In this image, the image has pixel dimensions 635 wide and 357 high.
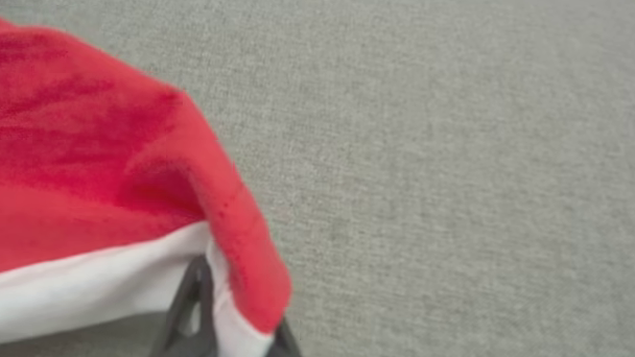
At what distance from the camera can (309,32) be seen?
229 mm

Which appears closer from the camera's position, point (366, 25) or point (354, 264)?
point (354, 264)

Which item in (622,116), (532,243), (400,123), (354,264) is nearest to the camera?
(354,264)

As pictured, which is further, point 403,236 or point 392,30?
point 392,30

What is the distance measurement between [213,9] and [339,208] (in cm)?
12.0

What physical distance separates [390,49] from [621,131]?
95 millimetres

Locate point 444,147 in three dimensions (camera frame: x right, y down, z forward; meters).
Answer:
(0.043, -0.010, 0.189)

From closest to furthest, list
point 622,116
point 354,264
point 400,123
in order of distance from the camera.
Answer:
point 354,264
point 400,123
point 622,116

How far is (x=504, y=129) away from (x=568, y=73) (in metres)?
0.064

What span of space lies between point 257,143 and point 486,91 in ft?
0.331

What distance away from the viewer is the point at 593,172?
0.646 ft

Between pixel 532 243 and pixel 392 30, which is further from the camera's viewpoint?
pixel 392 30

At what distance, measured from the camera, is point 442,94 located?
0.213 m

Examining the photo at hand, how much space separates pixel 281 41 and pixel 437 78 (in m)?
0.064

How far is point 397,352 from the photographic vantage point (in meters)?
0.130

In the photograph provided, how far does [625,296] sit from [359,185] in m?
0.082

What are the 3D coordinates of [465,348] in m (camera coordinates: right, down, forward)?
(0.038, 0.044, 0.135)

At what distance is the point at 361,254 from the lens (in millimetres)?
148

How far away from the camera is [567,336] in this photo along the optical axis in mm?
144

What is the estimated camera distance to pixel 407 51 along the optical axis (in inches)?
9.11

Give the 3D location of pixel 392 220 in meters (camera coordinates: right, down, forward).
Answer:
(0.022, 0.013, 0.159)

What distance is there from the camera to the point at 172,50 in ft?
0.659

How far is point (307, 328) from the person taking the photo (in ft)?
0.422
